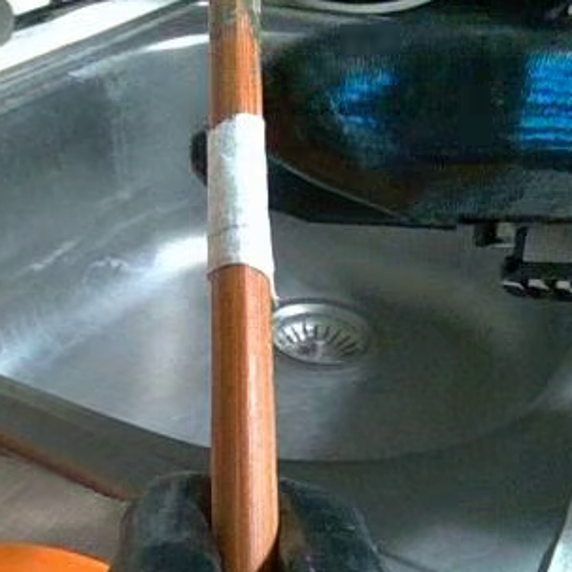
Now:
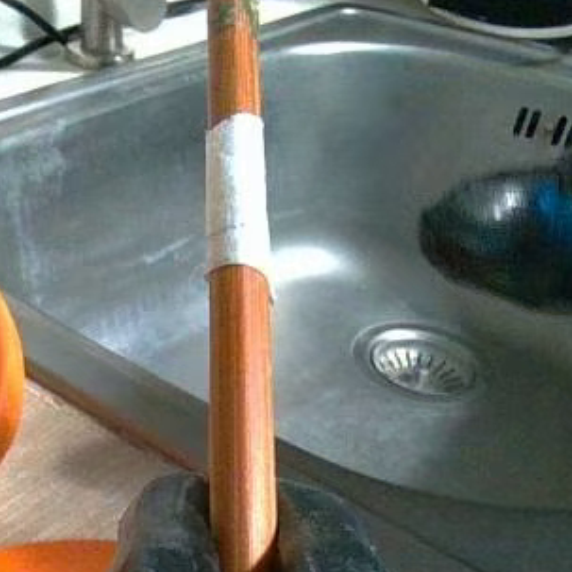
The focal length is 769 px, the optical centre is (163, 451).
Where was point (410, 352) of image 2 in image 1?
[306, 325]
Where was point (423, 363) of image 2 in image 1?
[320, 334]
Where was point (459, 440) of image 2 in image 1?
[358, 404]
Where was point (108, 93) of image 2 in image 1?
out of view
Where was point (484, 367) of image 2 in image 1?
[375, 330]
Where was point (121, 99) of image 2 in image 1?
out of view
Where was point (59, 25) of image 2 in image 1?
out of view
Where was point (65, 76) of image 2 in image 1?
out of view
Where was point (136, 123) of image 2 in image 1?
[2, 136]
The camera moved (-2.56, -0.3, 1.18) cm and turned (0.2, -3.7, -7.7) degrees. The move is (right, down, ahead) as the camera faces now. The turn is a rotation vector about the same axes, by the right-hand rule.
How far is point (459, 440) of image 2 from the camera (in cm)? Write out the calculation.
In image 1: (358, 404)
Lens distortion: small
Without the rotation = (358, 404) rotated by (-0.2, 3.7, 7.7) degrees = (416, 436)
Parallax in x = 416 - 459 = -43 px
Pixels from centre = 416 - 163 = 253 px
Depth = (focal length * move right - pixels from centre * move ahead) / parallax = (769 * (-2.56) - 253 * 1.18) / (-43) = (-1968.64 - 298.54) / (-43) = -2267.18 / (-43) = 52.7 cm
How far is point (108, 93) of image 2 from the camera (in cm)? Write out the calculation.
In image 1: out of view, so can't triangulate
Depth: about 44.9 cm
